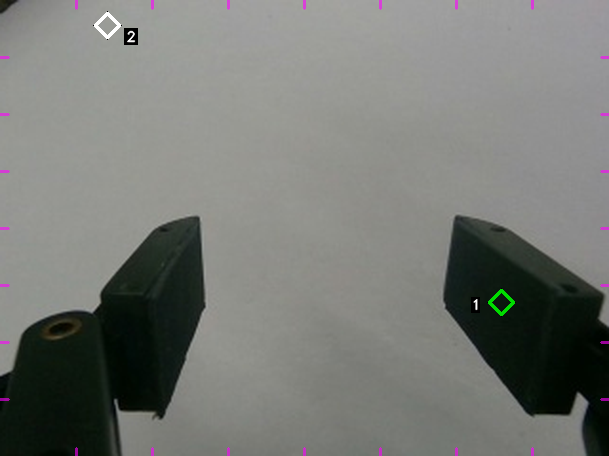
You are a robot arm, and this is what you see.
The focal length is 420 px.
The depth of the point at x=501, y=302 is 8.2 centimeters.
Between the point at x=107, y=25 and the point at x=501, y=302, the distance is 30.6 centimeters.
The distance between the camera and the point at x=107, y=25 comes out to 27.9 centimeters.
